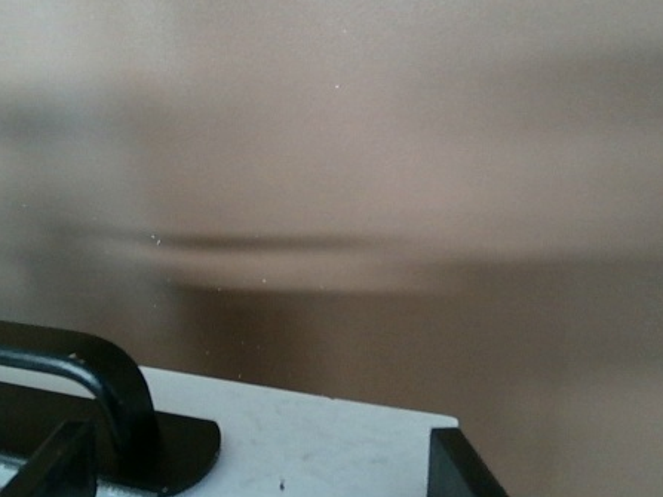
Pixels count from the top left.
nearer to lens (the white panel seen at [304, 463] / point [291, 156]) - The white panel seen at [304, 463]
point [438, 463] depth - 14.3 centimetres
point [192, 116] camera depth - 27.9 centimetres
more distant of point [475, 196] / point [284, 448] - Point [475, 196]
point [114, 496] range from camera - 15.6 centimetres
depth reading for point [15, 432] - 16.8 centimetres
